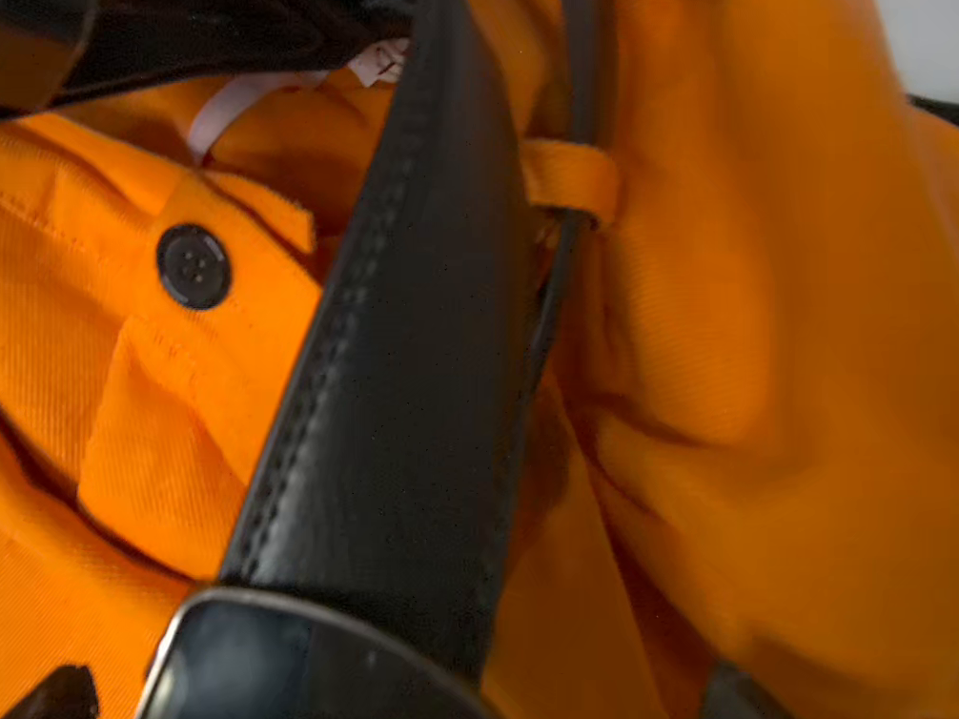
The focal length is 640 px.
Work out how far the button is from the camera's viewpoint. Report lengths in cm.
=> 14.6
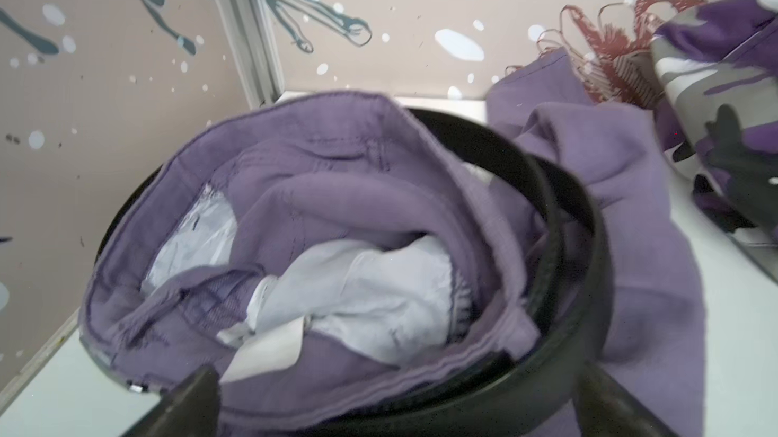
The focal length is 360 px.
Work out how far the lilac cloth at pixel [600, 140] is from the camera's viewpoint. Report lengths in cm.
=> 24.5
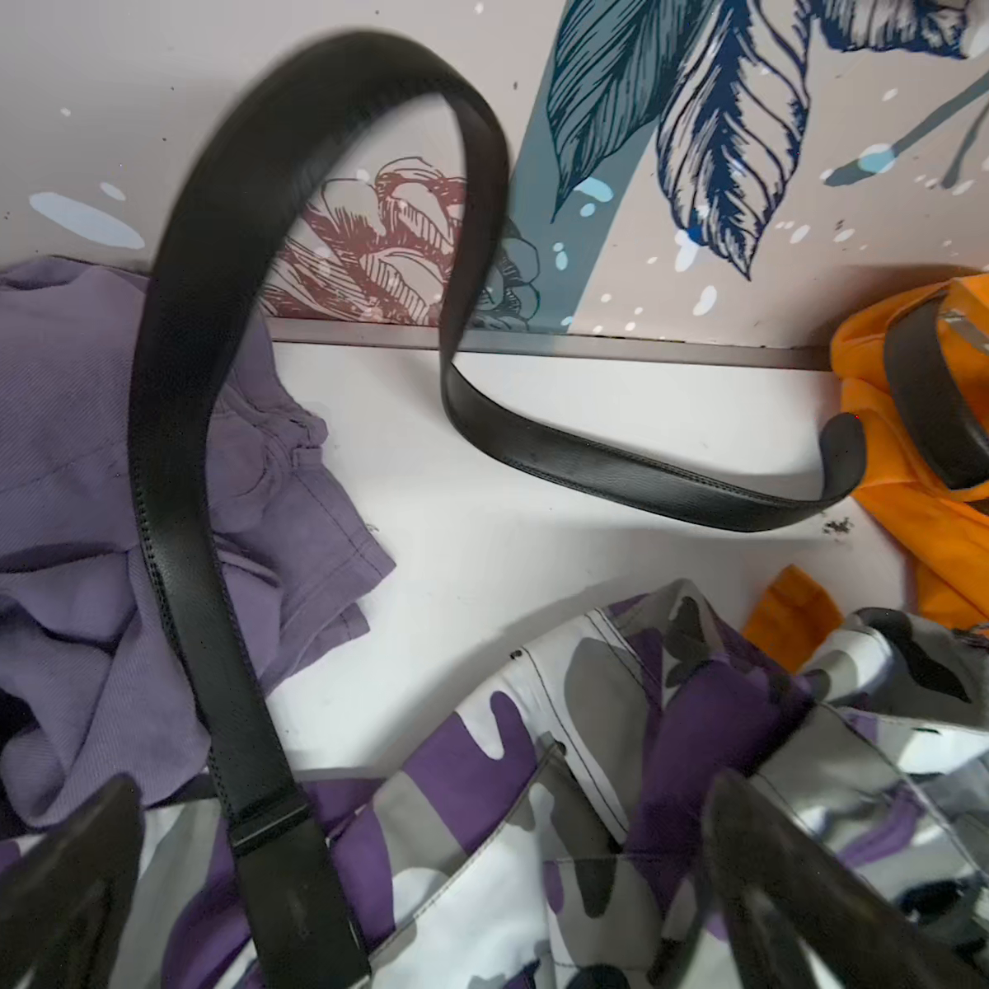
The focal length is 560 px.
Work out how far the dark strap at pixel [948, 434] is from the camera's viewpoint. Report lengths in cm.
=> 36.4
